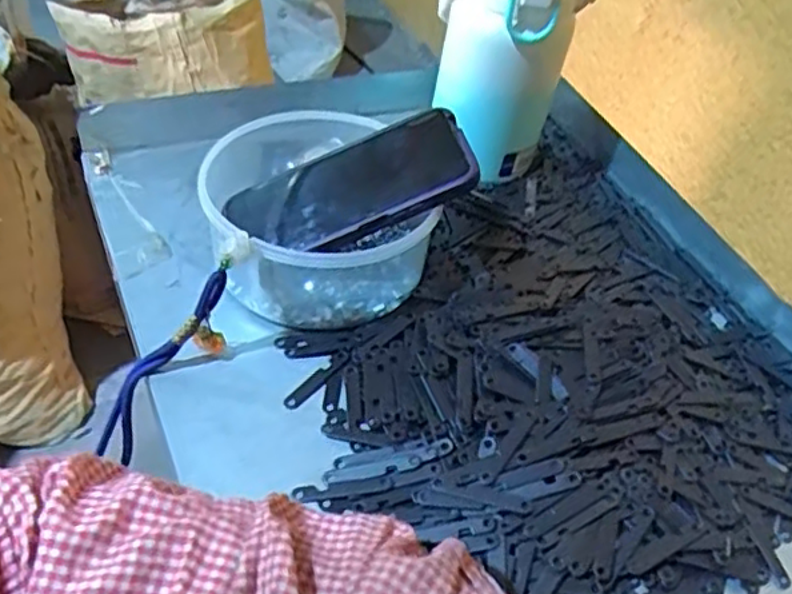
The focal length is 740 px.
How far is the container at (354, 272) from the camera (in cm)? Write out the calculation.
Edge pixels: (202, 210), (442, 210)
True size ≈ 15.9 cm
Size in pixels = 442 - 202 = 240 px
Depth = focal length * true size / size in pixels = 740 * 15.9 / 240 = 49.0 cm
